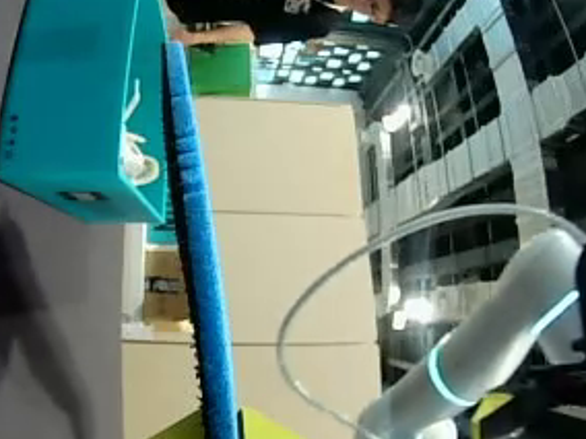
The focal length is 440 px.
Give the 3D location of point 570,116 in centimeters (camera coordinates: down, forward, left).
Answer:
(-145.1, 506.6, -390.2)

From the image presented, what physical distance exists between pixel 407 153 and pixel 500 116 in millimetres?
2423

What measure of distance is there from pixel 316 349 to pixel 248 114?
5.084 ft

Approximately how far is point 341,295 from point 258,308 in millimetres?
478

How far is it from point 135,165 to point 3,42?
26.8cm

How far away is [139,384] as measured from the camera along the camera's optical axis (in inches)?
81.19

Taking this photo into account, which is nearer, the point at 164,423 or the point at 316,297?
the point at 164,423

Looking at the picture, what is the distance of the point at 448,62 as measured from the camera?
7490 mm

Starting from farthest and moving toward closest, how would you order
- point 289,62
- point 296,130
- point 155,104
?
point 289,62
point 296,130
point 155,104

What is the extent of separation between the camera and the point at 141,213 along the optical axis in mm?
607

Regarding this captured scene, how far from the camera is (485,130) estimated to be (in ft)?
21.896

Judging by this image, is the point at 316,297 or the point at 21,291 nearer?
the point at 21,291

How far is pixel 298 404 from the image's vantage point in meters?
2.177

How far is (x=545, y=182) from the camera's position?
551.3 cm

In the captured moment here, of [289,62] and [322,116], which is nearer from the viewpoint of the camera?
[322,116]

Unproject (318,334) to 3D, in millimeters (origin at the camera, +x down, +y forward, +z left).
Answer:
(637, 2365, -152)

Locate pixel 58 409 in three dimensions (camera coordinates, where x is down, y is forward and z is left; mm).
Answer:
(282, 534, 340)

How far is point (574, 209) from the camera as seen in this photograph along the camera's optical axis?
5303 millimetres

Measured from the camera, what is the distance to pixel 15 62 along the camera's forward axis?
0.385m

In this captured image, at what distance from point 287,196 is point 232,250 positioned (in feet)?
1.565

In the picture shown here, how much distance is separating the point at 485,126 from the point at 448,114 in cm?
106.7

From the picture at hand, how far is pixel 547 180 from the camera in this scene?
5.534 m

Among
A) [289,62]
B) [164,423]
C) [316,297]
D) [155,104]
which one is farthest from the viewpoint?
[289,62]
